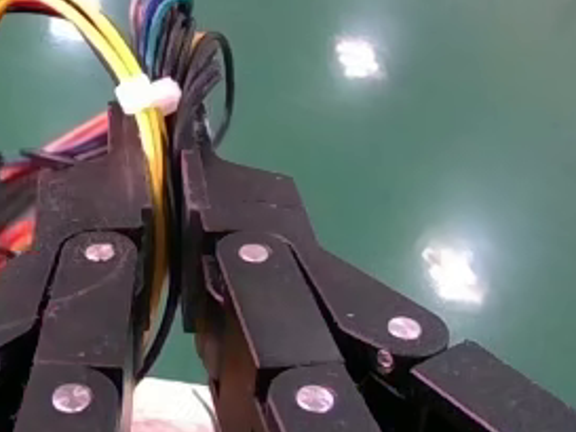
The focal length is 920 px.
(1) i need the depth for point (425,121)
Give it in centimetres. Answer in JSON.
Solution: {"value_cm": 249.9}
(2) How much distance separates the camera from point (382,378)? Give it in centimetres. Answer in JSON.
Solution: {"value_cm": 10.7}
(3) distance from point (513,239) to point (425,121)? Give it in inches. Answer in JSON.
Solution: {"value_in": 15.7}
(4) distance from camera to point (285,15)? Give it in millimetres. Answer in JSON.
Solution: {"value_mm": 2610}
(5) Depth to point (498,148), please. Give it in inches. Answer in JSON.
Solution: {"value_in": 99.4}
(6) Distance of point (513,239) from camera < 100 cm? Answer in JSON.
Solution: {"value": false}
